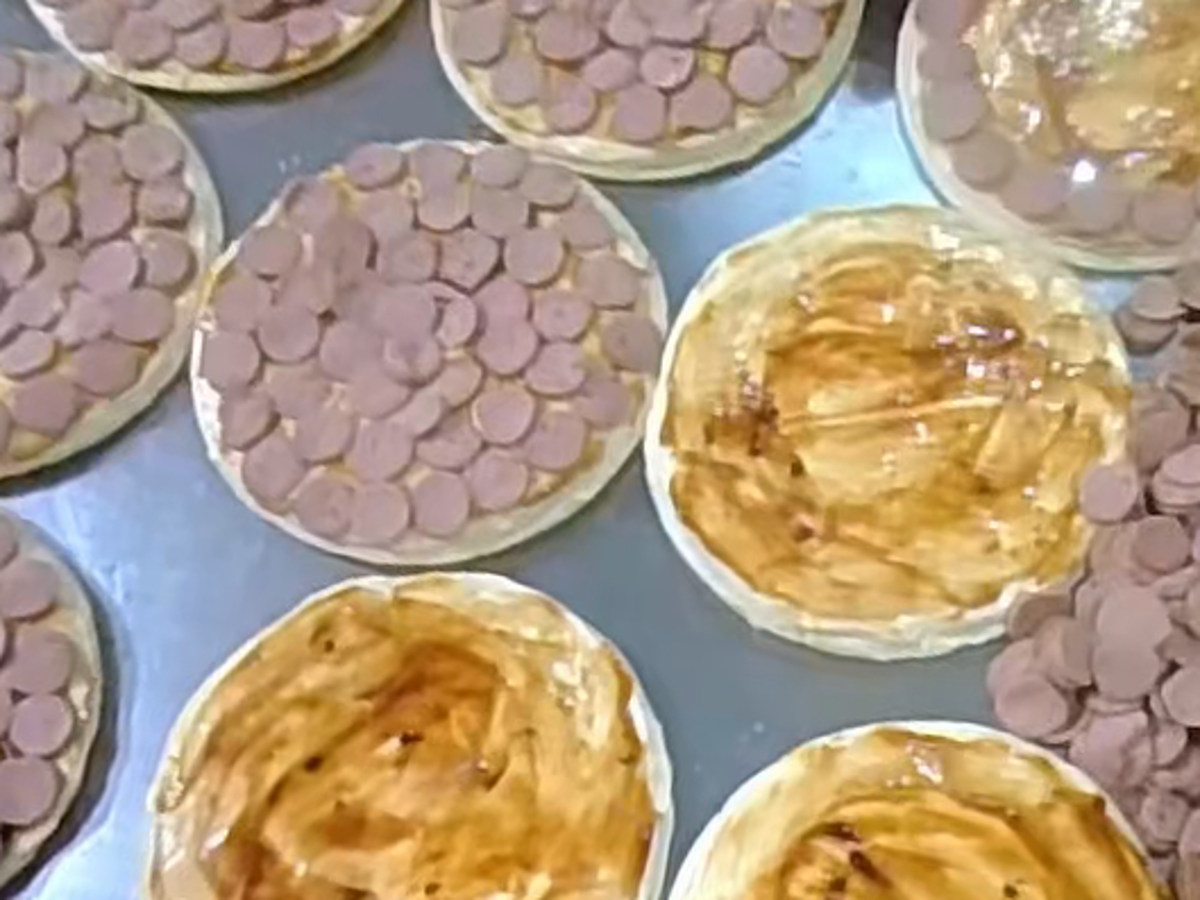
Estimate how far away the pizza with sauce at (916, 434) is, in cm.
63.7
